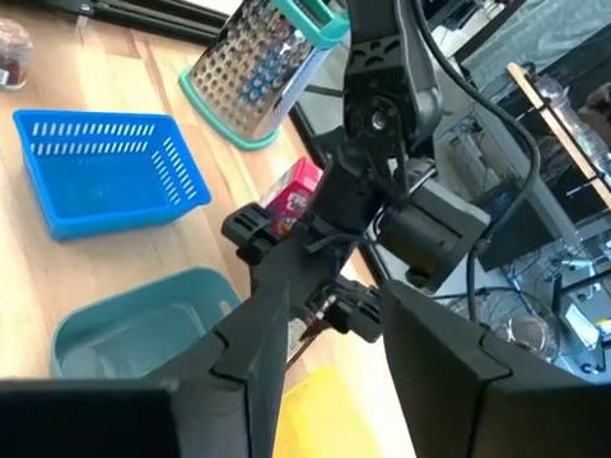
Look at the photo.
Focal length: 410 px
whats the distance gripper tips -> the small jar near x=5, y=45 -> Looks like 42.7 cm.
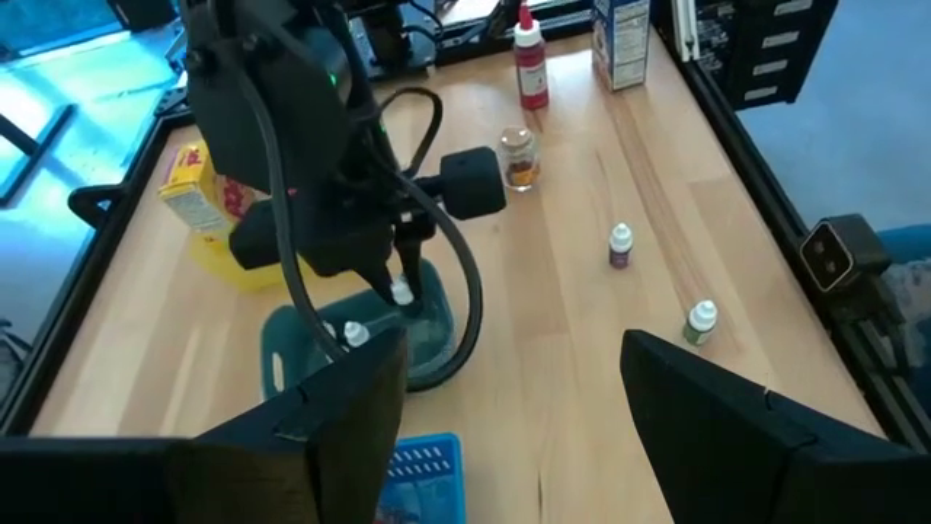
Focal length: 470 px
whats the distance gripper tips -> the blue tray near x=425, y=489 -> Looks like 28.3 cm.
